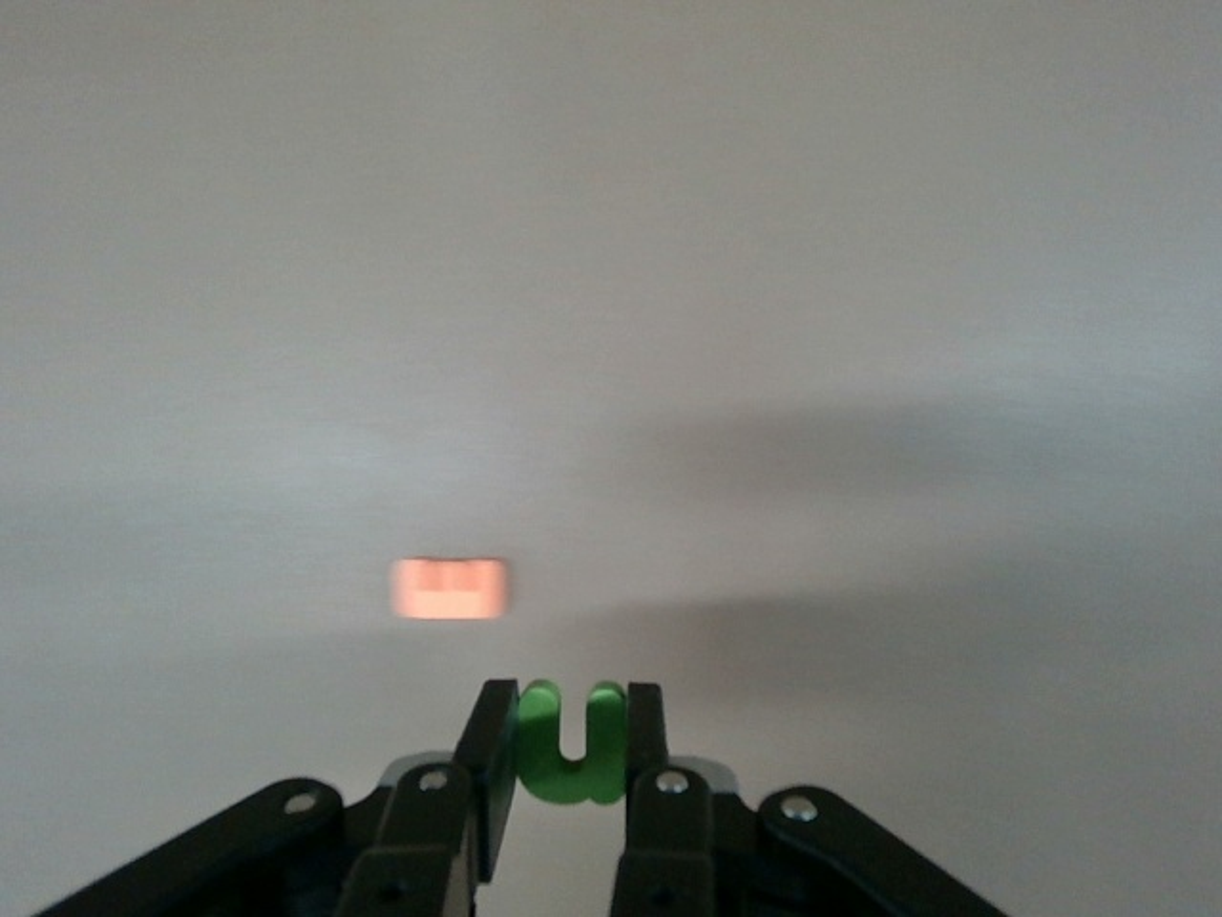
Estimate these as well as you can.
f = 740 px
### Work out which of the blurred orange letter at pixel 453,587 and the small green U-shaped letter at pixel 569,782 is closer to the camera.
Pretty sure it's the small green U-shaped letter.

### Determine the physical width of the blurred orange letter at pixel 453,587.
Looks like 2 cm.

### how long the blurred orange letter at pixel 453,587 is?
It comes to about 4 cm.

